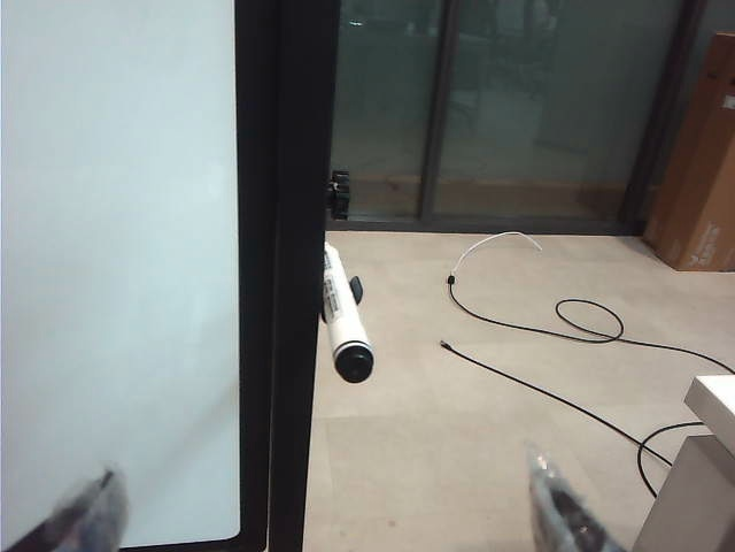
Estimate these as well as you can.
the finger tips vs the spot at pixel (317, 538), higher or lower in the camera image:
higher
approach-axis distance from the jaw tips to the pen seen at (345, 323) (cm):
11
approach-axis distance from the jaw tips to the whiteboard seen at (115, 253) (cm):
13
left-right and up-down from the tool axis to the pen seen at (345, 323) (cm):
1 left, 5 down
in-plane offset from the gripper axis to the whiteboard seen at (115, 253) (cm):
10 left, 3 down
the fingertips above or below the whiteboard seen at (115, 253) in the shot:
below
